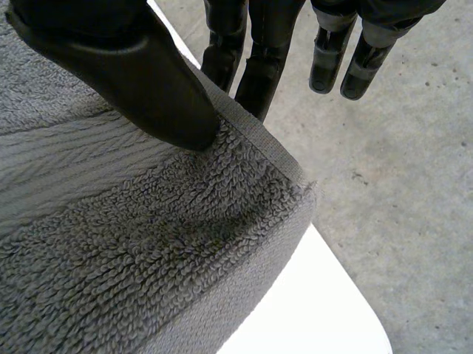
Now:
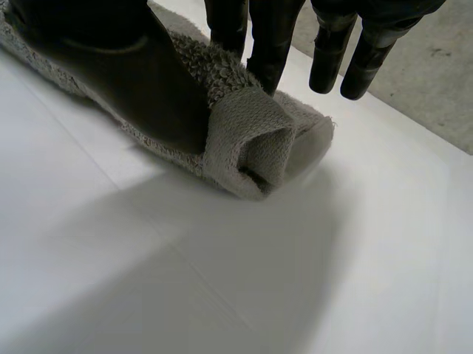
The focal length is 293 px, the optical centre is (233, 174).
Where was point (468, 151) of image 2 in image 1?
[354, 279]
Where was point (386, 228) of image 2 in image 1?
out of view
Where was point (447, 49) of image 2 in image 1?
[366, 178]
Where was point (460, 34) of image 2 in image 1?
[380, 170]
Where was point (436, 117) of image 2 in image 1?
[338, 237]
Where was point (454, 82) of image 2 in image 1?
[363, 211]
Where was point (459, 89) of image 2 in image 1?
[364, 219]
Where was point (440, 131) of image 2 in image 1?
[337, 251]
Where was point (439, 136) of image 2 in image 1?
[335, 256]
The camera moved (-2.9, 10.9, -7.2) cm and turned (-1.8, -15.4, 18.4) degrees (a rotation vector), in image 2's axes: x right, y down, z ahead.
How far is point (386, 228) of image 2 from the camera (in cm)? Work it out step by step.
Same point in image 1: out of view, so can't triangulate
Depth by eye ≈ 29.5 cm
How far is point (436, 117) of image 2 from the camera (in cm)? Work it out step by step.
Same point in image 1: (338, 237)
Lens distortion: small
Without the rotation = (338, 237) rotated by (1.8, 15.4, -18.4) degrees = (453, 181)
Disparity in y = 181 − 117 = 64 px
Pixels from centre = 181 − 174 = 7 px
Depth = (focal length × move down − pixels from centre × move ahead) / disparity = (293 × 10.9 − 7 × (-7.2)) / 64 = (3193.7 − (-50.4)) / 64 = 3244.1 / 64 = 50.7 cm
